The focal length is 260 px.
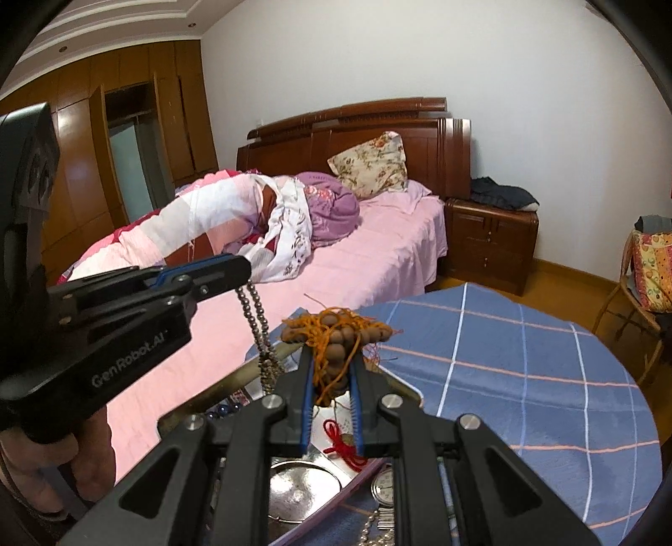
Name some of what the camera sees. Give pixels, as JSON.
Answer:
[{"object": "grey bead strand", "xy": [255, 324]}, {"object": "tray", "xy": [403, 389]}]

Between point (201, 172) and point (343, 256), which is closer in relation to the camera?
point (343, 256)

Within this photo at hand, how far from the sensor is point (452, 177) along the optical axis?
1.23 metres

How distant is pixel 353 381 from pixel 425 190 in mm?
1485

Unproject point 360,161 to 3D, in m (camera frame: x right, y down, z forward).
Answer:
(0.188, -0.713, 1.340)

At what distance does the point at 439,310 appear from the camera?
12.62 inches

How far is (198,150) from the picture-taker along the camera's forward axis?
2.39m

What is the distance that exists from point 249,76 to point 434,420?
2807 millimetres

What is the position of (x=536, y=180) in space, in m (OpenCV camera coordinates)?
(1.295, -0.661, 1.098)

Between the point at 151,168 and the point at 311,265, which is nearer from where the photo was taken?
the point at 311,265

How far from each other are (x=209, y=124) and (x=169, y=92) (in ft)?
2.30

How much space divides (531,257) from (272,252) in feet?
4.13

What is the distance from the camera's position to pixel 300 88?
5.383 feet

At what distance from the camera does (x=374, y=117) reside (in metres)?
1.39

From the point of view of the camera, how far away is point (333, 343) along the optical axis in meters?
0.10

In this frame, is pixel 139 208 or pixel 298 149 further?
pixel 139 208

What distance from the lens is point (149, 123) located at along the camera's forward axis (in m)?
2.13

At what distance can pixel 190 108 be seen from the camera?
6.887 feet
